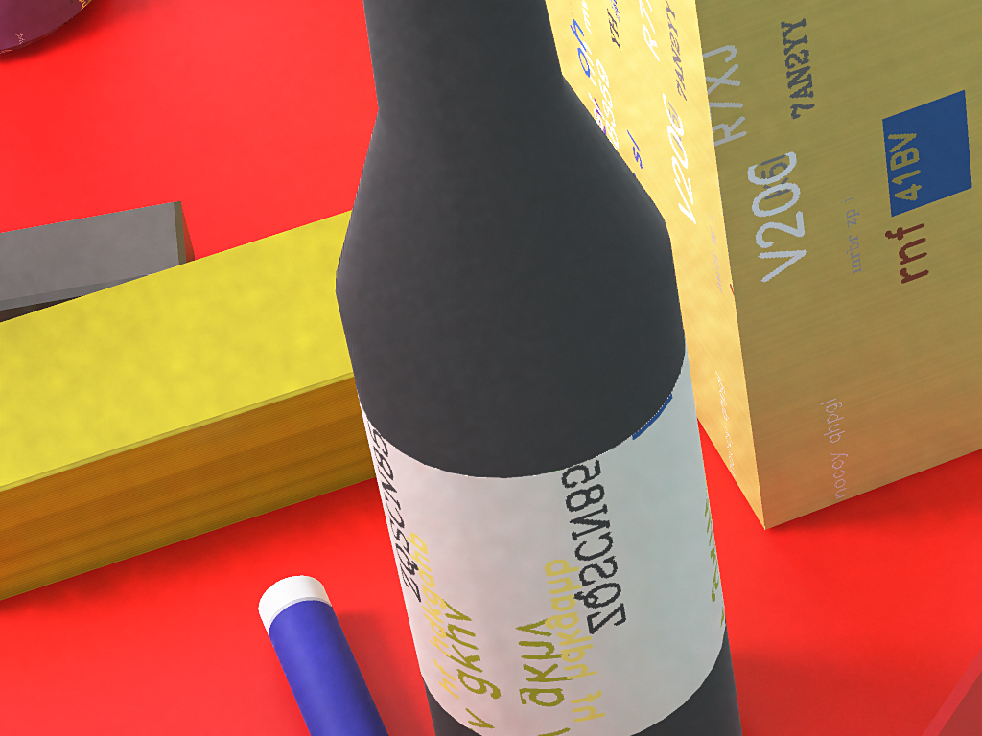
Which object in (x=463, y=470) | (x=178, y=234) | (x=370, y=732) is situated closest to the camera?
(x=463, y=470)

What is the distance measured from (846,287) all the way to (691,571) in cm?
8.8

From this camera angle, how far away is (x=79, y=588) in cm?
88.0

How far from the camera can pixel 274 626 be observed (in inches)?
33.42

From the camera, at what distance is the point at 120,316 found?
89.0cm

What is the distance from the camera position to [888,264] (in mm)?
826

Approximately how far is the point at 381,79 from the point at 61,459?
19.8 centimetres

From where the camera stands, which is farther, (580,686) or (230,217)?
(230,217)

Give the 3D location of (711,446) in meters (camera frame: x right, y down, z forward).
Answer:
(0.047, 0.017, 0.884)

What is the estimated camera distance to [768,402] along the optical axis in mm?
839

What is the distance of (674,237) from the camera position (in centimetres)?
84.9

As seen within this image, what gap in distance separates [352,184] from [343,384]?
0.101 m

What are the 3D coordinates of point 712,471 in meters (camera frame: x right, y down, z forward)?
(0.047, 0.022, 0.879)

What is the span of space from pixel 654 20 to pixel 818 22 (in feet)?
0.122

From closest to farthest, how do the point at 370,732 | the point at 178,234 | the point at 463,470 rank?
the point at 463,470 < the point at 370,732 < the point at 178,234

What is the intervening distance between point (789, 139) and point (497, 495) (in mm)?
108

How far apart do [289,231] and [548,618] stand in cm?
17.7

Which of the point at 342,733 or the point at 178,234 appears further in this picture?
the point at 178,234

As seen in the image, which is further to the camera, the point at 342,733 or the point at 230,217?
the point at 230,217

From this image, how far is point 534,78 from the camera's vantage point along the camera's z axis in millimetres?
687

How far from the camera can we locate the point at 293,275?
89.2 cm

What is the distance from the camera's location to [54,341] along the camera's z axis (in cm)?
88.8

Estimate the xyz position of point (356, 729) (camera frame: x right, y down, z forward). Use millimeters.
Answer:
(-27, 72, 822)
